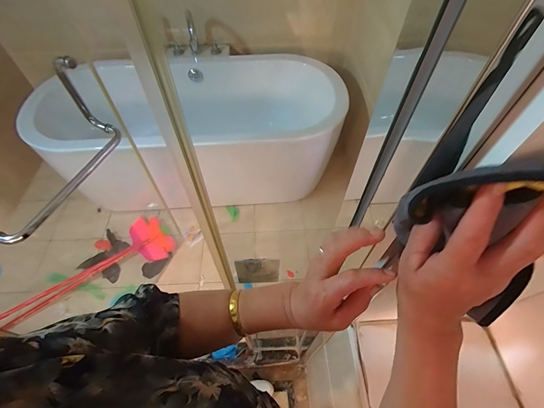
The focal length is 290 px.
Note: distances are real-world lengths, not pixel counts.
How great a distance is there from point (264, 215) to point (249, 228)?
12.4 cm

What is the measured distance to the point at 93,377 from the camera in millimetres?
223

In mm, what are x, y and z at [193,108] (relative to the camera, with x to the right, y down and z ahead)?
(-487, -593, 1812)

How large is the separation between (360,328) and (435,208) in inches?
16.00

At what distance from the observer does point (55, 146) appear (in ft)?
4.36

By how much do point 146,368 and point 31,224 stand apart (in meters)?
0.71

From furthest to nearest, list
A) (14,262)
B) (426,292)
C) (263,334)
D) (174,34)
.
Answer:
(174,34)
(14,262)
(263,334)
(426,292)

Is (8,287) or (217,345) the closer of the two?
(217,345)

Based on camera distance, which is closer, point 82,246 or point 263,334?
point 263,334

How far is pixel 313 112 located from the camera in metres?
1.76

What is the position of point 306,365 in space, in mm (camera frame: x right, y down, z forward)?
(154, 725, 1307)

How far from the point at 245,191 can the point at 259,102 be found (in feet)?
1.87

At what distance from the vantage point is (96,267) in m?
1.53

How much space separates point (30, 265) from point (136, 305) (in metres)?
1.62

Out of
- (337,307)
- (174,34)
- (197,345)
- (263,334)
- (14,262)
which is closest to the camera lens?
(337,307)

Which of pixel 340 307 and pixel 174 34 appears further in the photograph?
pixel 174 34

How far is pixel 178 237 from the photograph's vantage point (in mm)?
1661

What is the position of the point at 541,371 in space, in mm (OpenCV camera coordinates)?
(436, 270, 470)

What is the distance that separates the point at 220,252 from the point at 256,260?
8.2 cm

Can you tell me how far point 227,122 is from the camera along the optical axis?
1.87 m

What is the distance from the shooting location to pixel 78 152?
4.526ft

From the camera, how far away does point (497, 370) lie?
52.1cm

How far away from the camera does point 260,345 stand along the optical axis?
4.083 feet
